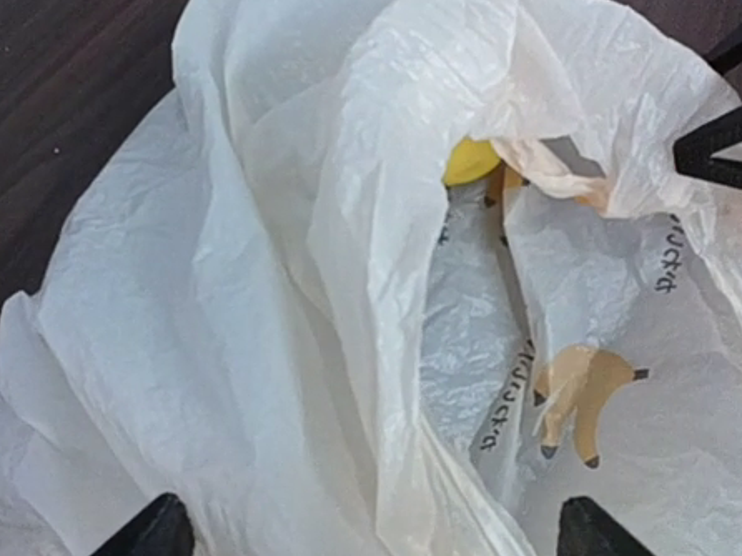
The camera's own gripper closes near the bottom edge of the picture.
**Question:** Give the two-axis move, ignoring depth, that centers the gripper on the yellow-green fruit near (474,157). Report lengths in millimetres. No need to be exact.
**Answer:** The offset is 45 mm right and 18 mm up.

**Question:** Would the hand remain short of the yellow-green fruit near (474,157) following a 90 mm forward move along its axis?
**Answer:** yes

